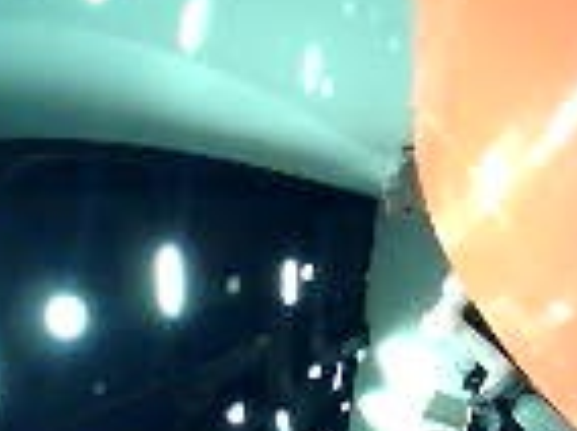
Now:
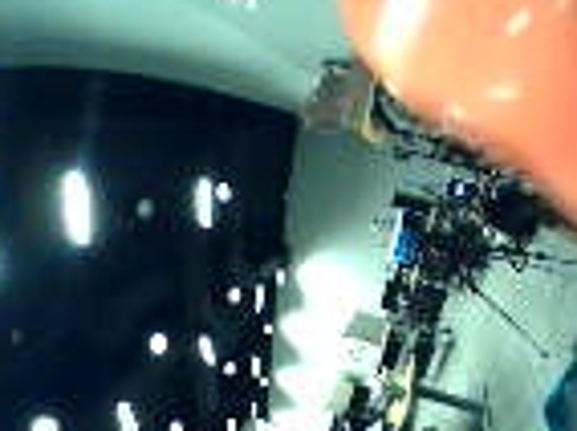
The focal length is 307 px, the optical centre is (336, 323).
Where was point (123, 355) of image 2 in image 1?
[201, 420]
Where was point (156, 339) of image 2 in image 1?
[234, 408]
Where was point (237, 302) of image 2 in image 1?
[317, 378]
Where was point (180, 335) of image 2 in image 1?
[258, 406]
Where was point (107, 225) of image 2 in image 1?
[198, 295]
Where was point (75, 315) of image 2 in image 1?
[159, 377]
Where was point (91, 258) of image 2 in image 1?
[179, 325]
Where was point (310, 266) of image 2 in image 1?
[391, 346]
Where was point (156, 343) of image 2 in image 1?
[234, 412]
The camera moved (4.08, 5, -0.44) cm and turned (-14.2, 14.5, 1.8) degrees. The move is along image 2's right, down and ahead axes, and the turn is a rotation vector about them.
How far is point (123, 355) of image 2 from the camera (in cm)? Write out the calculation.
In image 1: (201, 420)
Lens distortion: too large to triangulate
Depth ≈ 353.7 cm
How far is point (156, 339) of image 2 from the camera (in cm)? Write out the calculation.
In image 1: (234, 408)
Lens distortion: too large to triangulate
Depth ≈ 385.0 cm
